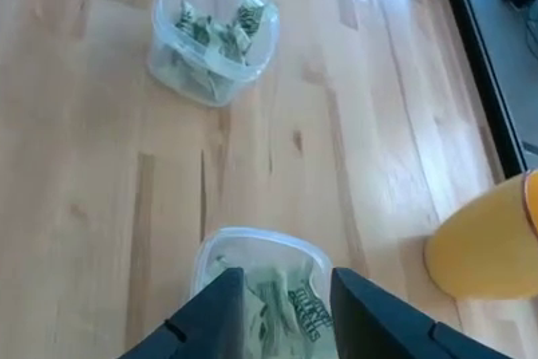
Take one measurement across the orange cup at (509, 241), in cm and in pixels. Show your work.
Actual span ≈ 7.9 cm
Opposite edges: (490, 190), (530, 295)
Span in pixels = sqrt((530 - 490)^2 + (295 - 190)^2) = 112 px
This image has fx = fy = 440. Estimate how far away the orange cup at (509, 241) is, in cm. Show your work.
Depth = focal length * actual span / span in pixels = 440 * 7.9 / 112 = 31.0 cm
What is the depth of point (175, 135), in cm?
30.6
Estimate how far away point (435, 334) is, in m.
0.073
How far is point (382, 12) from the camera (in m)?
0.503
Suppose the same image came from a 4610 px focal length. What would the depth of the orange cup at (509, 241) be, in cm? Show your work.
Depth = focal length * actual span / span in pixels = 4610 * 7.9 / 112 = 325.2 cm
